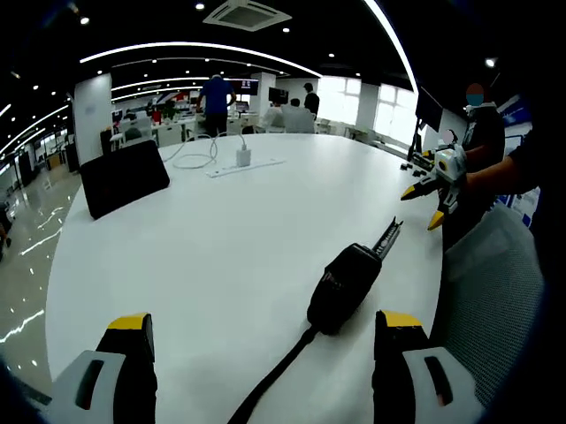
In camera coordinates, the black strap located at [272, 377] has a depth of 132 millimetres.
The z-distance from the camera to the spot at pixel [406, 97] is 3254 millimetres.
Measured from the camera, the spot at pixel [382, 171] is 765 millimetres away.
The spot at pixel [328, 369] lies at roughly 140 millimetres from the camera.
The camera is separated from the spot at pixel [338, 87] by 4517 millimetres.
